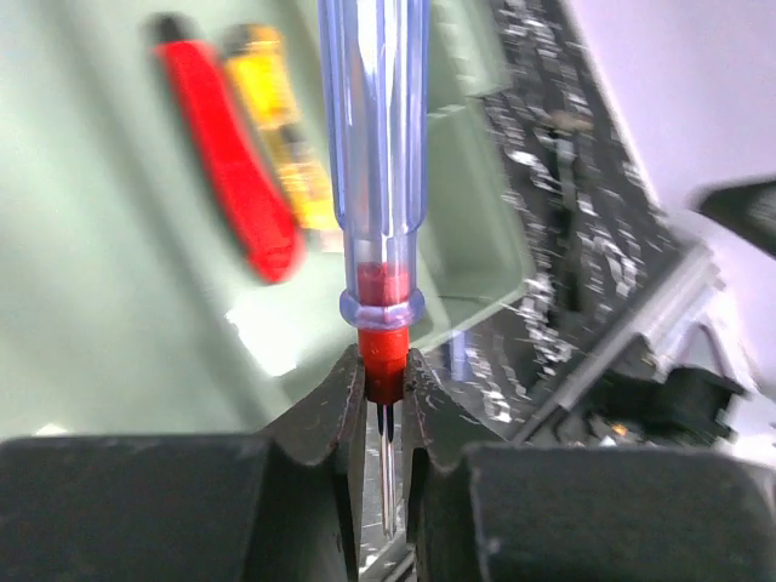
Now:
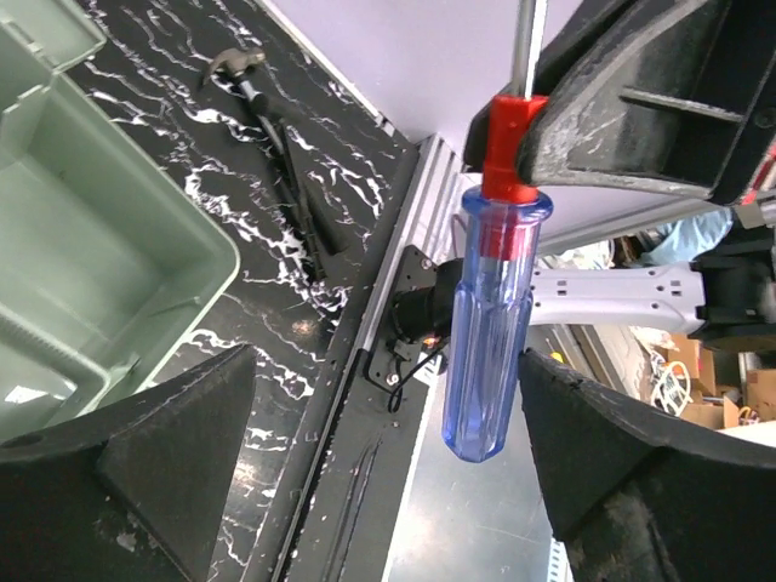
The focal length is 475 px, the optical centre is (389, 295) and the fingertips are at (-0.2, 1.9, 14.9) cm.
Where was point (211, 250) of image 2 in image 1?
[506, 265]
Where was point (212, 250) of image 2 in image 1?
[507, 265]
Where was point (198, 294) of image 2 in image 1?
[482, 294]
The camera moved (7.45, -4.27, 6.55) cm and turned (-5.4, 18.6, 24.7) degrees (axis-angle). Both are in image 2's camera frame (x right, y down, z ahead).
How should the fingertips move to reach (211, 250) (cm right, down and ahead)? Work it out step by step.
In image 1: (506, 265)
Lens distortion: small
With the camera's turn undone = (506, 265) rotated by (5.4, -18.6, -24.7) degrees = (322, 208)
Parallax in x = 322 − 211 = 111 px
Pixels from centre = 322 − 389 = -67 px
Depth = (focal length × move right − pixels from centre × move ahead) ÷ parallax = (475 × 7.45 − (-67) × 6.55) ÷ 111 = (3538.75 − (-438.85)) ÷ 111 = 3977.6 ÷ 111 = 35.8 cm
Right of the camera = (x − centre x) × depth ÷ focal length = (211 − 389) × 35.8 ÷ 475 = -13.4 cm
Down from the camera = (y − centre y) × depth ÷ focal length = (250 − 295) × 35.8 ÷ 475 = -3.4 cm
From the fingertips = (right, down, depth) − fingertips = (-13.4, -3.4, 35.8) − (-0.2, 1.9, 14.9) = (-13.2, -5.3, 20.9) cm
Between the fingers? no
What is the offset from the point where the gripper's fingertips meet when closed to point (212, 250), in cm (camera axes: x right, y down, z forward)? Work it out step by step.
In image 1: (507, 265)
Lens distortion: small
With the camera's turn undone = (507, 265) rotated by (5.4, -18.6, -24.7) degrees = (323, 208)
Parallax in x = 323 − 212 = 111 px
Pixels from centre = 323 − 389 = -66 px
Depth = (focal length × move right − pixels from centre × move ahead) ÷ parallax = (475 × 7.45 − (-66) × 6.55) ÷ 111 = (3538.75 − (-432.3)) ÷ 111 = 3971.05 ÷ 111 = 35.8 cm
Right of the camera = (x − centre x) × depth ÷ focal length = (212 − 389) × 35.8 ÷ 475 = -13.3 cm
Down from the camera = (y − centre y) × depth ÷ focal length = (250 − 295) × 35.8 ÷ 475 = -3.4 cm
From the fingertips = (right, down, depth) − fingertips = (-13.3, -3.4, 35.8) − (-0.2, 1.9, 14.9) = (-13.1, -5.3, 20.9) cm
Between the fingers? no
